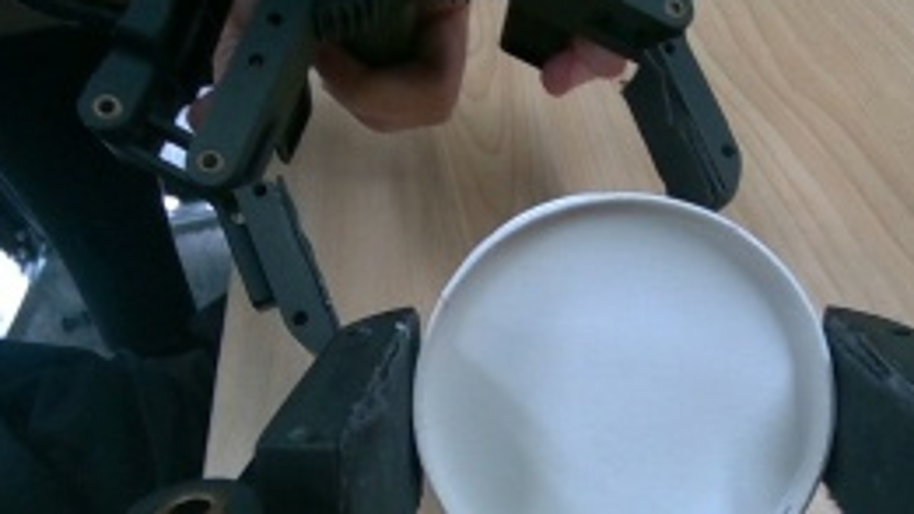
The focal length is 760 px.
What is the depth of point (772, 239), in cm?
24.8
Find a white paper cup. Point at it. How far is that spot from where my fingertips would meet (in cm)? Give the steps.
Where the fingertips would meet: at (612, 365), depth ≈ 11.2 cm
White paper cup: at (621, 382), depth ≈ 9.3 cm
Forward = object depth - fingertip depth = 9.3 - 11.2 = -1.9 cm
Right of the fingertips ≈ 0.0 cm
Down from the fingertips ≈ 0.1 cm
Total distance = sqrt(forward^2 + right^2 + down^2) = sqrt((-1.9)^2 + 0.0^2 + 0.1^2) = 1.9 cm
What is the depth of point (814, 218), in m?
0.253
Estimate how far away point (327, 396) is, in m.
0.078
